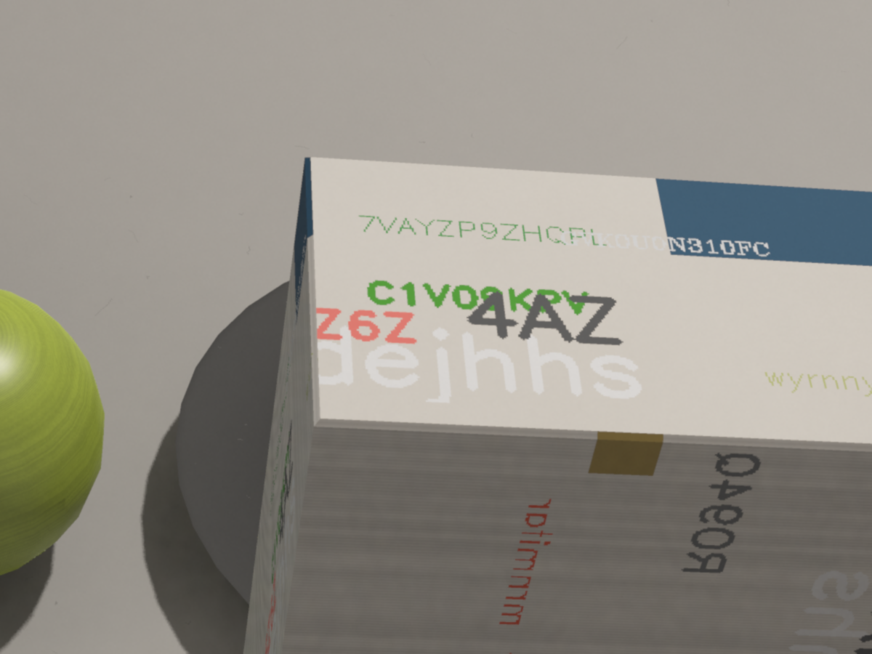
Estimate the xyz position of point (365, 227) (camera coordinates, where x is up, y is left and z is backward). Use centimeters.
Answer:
(1.4, 1.0, -32.9)

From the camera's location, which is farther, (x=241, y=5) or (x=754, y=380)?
(x=241, y=5)

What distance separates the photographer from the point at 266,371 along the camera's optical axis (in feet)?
2.207

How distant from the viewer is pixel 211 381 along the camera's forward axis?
2.163ft

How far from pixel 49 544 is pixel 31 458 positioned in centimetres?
3.4

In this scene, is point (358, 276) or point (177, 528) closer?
point (358, 276)

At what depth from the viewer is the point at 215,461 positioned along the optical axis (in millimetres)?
641

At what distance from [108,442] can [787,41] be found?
1.073 ft

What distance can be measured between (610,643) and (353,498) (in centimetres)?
5.2

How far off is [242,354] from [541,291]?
354 millimetres

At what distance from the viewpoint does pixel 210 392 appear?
0.657 metres

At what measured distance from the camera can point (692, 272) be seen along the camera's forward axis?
1.088 feet

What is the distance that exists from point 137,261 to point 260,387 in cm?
7.7

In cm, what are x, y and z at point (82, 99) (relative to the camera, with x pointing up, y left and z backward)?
(7.8, 12.0, -77.2)

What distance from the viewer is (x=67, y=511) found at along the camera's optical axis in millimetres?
597

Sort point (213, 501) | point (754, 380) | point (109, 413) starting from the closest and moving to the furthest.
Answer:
point (754, 380)
point (213, 501)
point (109, 413)

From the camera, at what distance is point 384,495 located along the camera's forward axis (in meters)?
0.312

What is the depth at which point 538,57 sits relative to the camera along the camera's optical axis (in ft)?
2.702

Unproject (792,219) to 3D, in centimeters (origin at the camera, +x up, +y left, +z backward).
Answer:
(1.6, -5.4, -34.3)

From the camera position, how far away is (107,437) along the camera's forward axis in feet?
2.181

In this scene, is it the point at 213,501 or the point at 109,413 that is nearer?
the point at 213,501

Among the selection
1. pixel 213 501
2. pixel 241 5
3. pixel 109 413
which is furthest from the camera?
pixel 241 5
